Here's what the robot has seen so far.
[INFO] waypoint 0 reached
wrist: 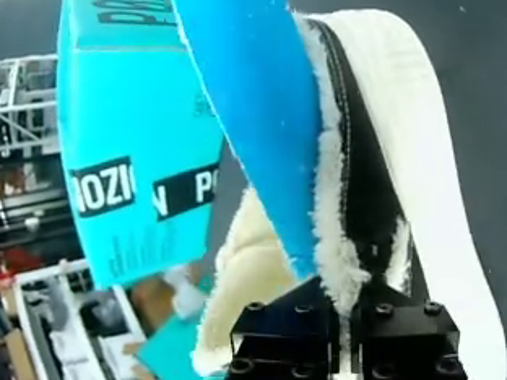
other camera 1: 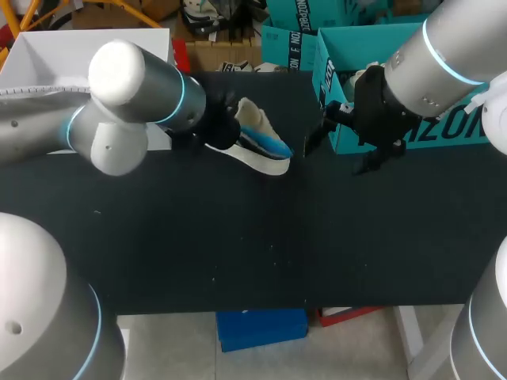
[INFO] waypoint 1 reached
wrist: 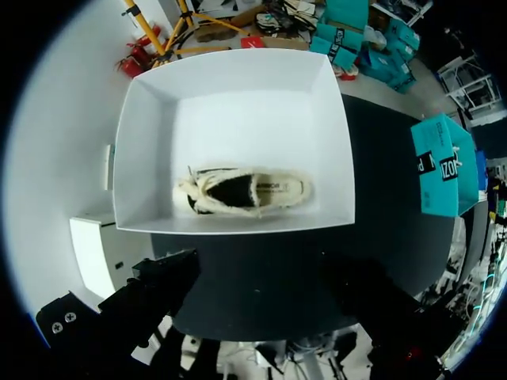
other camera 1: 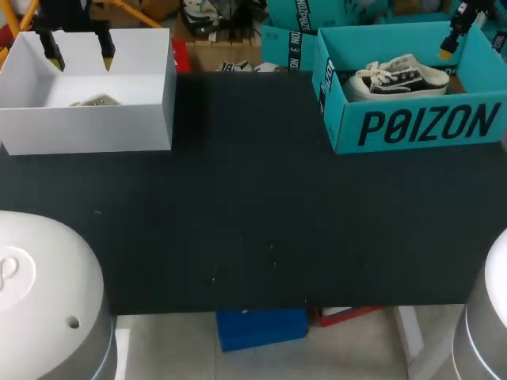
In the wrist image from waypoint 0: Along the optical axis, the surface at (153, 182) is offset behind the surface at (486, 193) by 18.3 cm.
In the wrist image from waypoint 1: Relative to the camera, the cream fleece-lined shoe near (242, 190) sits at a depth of 29.5 cm.
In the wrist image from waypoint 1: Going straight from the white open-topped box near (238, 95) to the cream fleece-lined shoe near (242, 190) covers 23.0 cm.
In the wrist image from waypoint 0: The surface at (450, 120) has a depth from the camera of 15.8 cm.
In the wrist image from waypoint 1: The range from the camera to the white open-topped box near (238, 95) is 34.0 cm.
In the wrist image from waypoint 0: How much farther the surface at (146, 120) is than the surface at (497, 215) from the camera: 14.1 cm.
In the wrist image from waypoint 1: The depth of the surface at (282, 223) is 25.0 cm.
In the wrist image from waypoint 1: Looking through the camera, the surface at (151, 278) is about 5.8 cm away.
